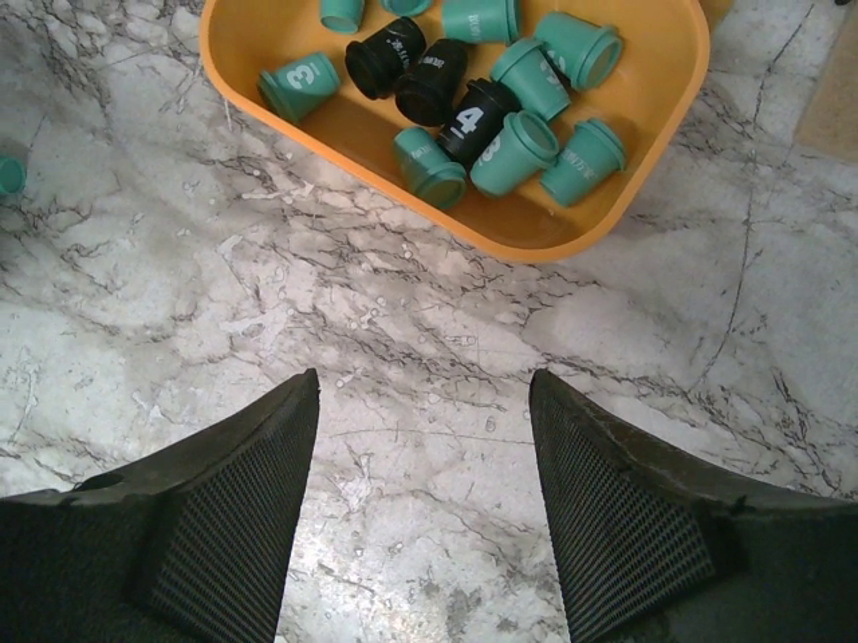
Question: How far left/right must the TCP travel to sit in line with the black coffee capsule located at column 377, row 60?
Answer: left: 0.026 meters

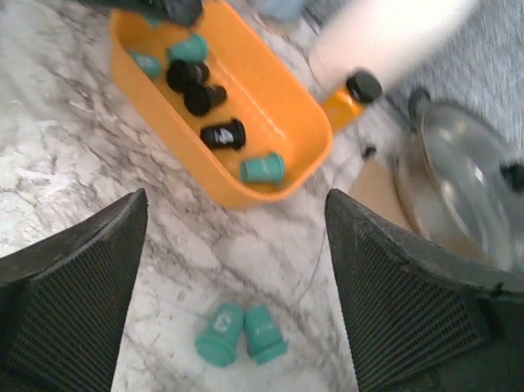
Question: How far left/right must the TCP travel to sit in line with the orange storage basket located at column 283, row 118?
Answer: right: 0.055 meters

